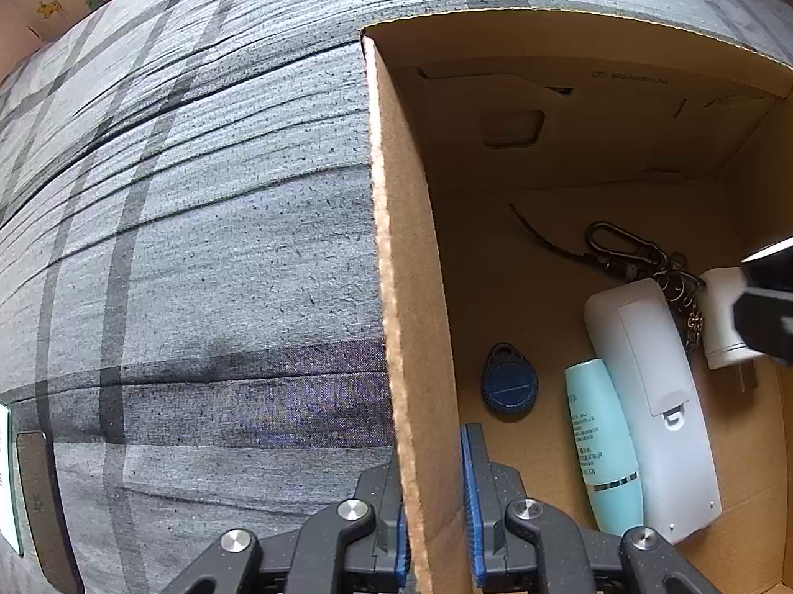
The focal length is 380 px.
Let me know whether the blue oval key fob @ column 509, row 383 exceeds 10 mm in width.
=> Yes.
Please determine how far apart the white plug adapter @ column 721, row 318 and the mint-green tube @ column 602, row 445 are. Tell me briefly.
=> Around 93 mm, point to point.
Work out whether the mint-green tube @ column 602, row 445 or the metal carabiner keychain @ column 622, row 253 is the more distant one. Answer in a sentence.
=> The metal carabiner keychain lies farther out.
